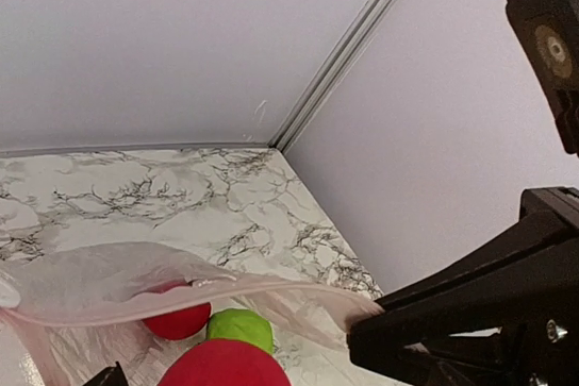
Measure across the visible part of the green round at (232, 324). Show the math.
True span: about 6.5 cm
Edge pixels: (210, 319), (272, 334)
Apparent span = sqrt((272 - 210)^2 + (334 - 319)^2) = 64 px
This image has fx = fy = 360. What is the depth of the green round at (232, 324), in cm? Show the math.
Distance = focal length * true span / apparent span = 360 * 6.5 / 64 = 36.6 cm
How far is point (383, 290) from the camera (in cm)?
65.1
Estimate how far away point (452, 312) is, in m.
0.09
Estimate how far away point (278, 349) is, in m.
0.43
